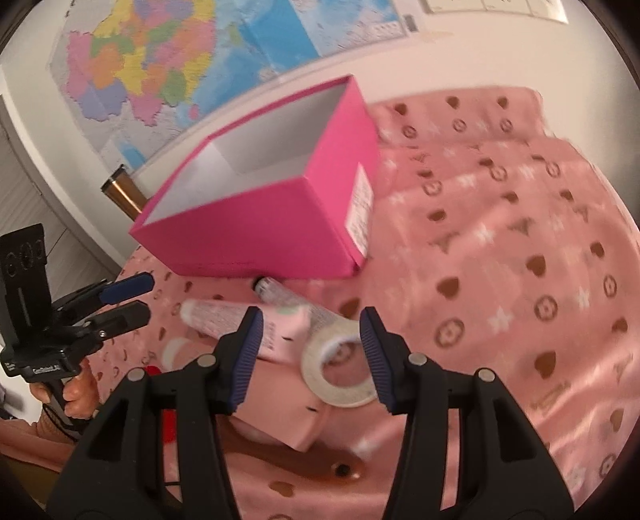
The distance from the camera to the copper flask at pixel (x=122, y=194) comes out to 458 mm.
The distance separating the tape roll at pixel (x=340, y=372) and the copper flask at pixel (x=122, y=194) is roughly 606 mm.
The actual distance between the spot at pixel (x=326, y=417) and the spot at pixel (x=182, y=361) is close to 134 mm.
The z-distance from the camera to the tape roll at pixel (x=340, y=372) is 155 mm.
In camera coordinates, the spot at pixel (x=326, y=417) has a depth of 132 mm.
